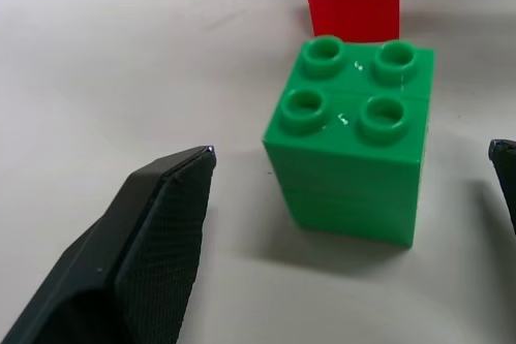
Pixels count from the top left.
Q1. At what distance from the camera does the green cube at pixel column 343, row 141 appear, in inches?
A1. 3.3 inches

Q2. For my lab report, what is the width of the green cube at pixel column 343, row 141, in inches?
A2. 1.3 inches

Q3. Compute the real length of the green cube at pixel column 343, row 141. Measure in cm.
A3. 4.8 centimeters

